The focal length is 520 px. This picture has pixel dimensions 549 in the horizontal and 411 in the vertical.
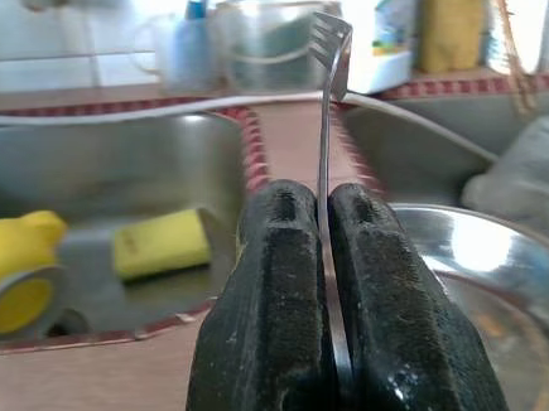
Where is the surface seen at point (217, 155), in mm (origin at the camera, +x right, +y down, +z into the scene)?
(-59, -52, 524)

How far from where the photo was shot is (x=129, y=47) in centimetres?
56.8

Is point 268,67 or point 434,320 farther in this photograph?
point 268,67

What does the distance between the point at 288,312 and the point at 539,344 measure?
0.647 feet

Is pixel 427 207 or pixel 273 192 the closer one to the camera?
pixel 273 192

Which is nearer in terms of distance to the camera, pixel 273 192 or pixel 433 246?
pixel 273 192

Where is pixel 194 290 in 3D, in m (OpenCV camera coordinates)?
(-0.079, 0.084, 0.515)

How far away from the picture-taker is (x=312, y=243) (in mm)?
75

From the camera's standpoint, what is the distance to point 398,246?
7.4 centimetres

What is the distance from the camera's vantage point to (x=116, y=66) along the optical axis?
1.894 feet

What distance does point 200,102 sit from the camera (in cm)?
50.7

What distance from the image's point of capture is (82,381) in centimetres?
21.6

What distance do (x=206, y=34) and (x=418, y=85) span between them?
9.20 inches

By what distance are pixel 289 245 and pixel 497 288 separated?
204mm

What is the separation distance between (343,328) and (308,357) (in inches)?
0.45

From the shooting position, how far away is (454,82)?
550 mm

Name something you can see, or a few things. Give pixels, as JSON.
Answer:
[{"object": "thin metal fork", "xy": [327, 37]}]

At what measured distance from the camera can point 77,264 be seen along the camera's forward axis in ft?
1.81
